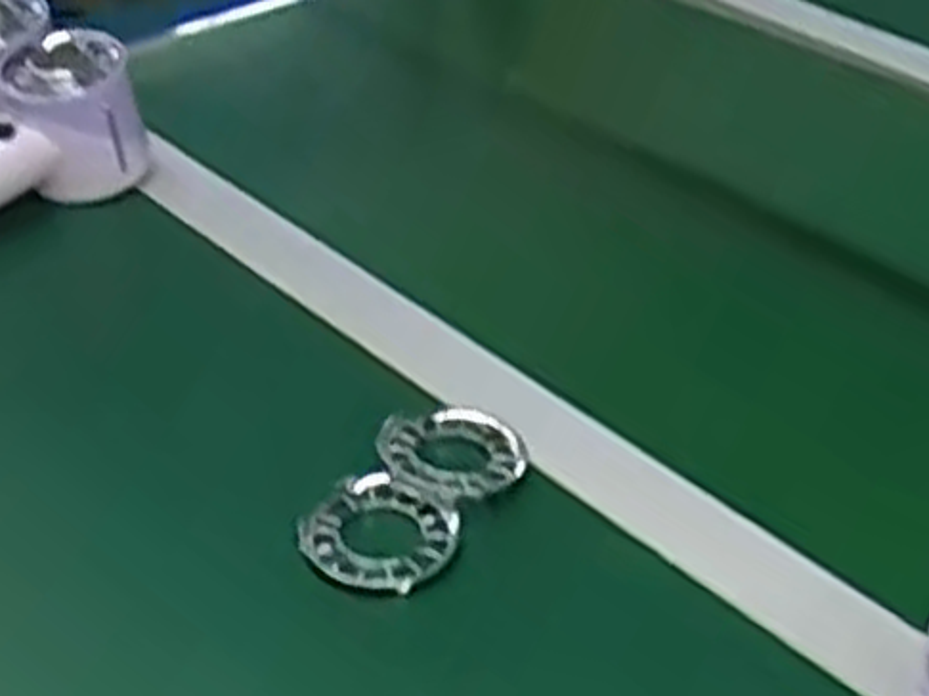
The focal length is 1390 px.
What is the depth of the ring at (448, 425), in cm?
54.6
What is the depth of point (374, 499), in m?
0.506
